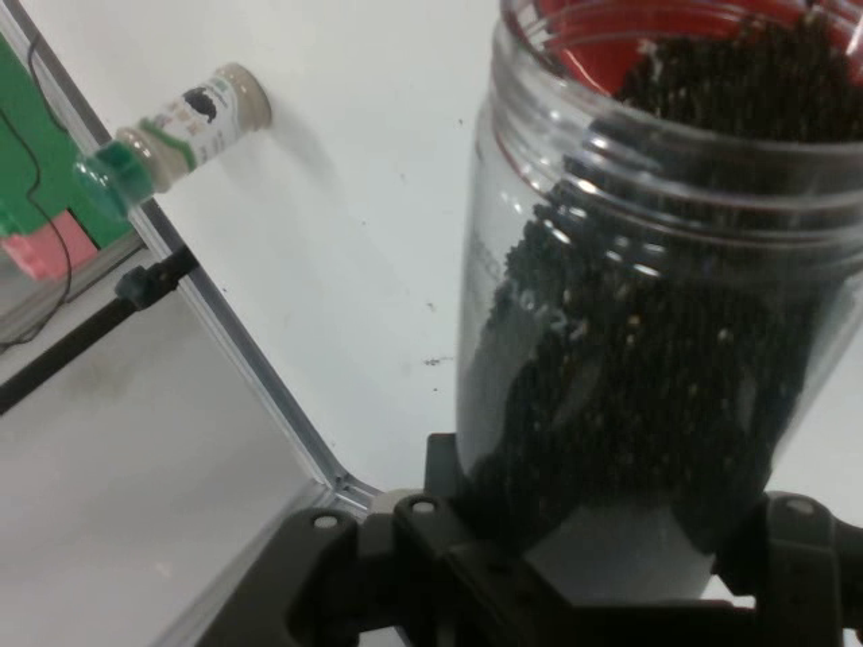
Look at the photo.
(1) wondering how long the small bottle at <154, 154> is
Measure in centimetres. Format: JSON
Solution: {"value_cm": 10.8}
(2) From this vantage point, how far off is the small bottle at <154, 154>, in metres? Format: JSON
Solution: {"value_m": 0.420}
